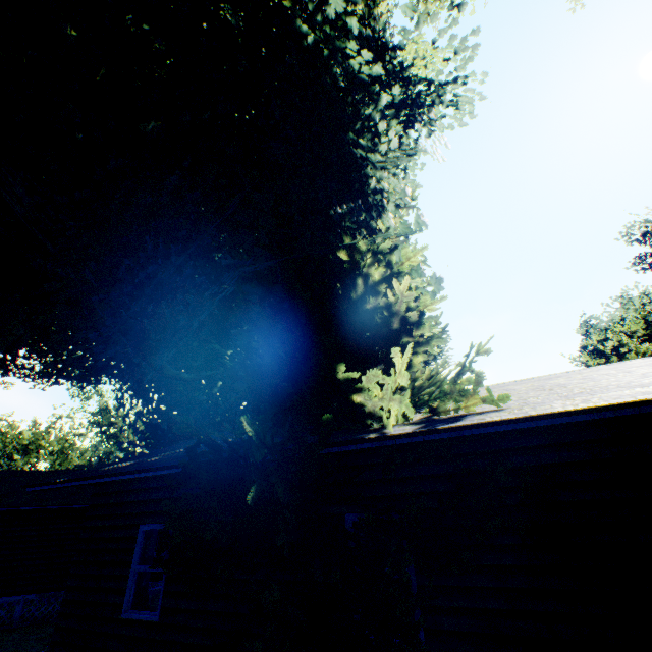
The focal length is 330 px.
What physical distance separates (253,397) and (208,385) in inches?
151

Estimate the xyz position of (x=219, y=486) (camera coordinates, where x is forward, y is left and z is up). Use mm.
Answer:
(5000, 1633, -2461)

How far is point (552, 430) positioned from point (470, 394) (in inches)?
46.7

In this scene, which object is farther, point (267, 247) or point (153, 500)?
point (267, 247)

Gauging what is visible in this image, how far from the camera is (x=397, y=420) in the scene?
5469 mm

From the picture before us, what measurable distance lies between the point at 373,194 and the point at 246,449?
742cm

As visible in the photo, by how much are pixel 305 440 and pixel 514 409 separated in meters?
2.94

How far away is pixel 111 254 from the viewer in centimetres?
755

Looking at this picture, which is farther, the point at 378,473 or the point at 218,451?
the point at 378,473

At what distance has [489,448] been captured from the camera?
4.99 metres

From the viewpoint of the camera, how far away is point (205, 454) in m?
5.02

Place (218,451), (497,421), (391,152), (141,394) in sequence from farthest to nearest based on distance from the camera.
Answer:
1. (141,394)
2. (391,152)
3. (218,451)
4. (497,421)

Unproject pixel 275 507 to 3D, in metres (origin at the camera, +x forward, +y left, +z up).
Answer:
(5.07, 0.78, -2.83)

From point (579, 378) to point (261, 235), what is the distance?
7.47m

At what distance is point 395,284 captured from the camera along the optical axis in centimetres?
625

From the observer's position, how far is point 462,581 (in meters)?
4.47

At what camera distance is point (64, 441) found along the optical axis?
253ft

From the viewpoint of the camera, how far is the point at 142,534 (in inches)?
283

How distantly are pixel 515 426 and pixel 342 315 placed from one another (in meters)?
3.38

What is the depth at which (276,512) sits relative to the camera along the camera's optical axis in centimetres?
505

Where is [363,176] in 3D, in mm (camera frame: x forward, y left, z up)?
(7012, -800, 3210)

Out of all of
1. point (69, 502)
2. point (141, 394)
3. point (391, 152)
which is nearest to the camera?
point (391, 152)

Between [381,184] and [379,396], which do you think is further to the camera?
[381,184]
